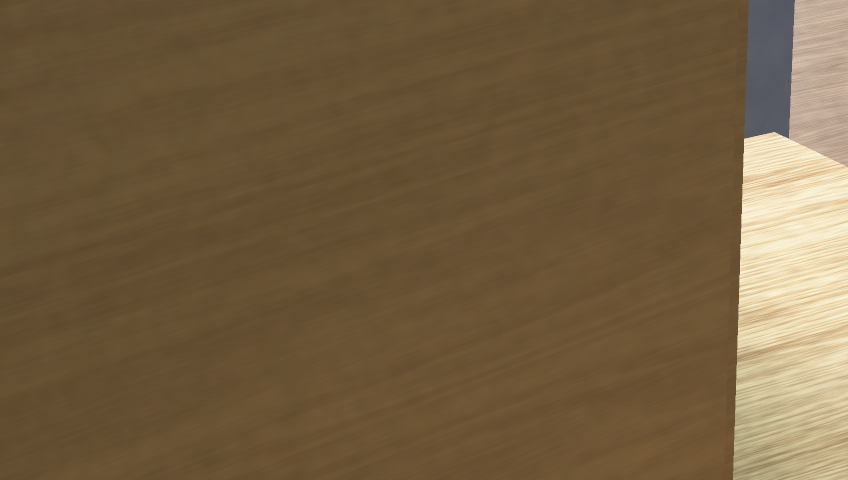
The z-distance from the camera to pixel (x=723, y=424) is 0.535 m.
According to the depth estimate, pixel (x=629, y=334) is 0.499 m from the camera.
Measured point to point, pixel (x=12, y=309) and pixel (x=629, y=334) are 0.183 m apart.
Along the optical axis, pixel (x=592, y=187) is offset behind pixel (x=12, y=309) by 0.094 m.
